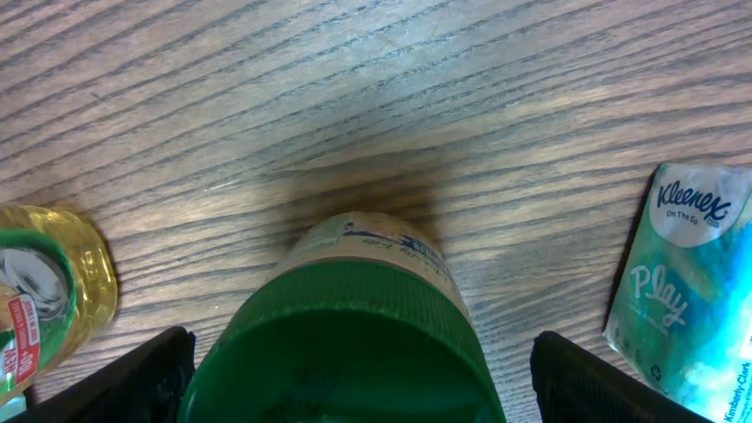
Centring the Kleenex tissue pack located at 675,288 horizontally in the photo means moving it to the left.
In this picture, the Kleenex tissue pack located at 675,288 is positioned, with respect to the green ribbed lid located at 351,341, to the right.
toward the green ribbed lid located at 351,341, the camera-relative depth direction for the Kleenex tissue pack located at 675,288: closer
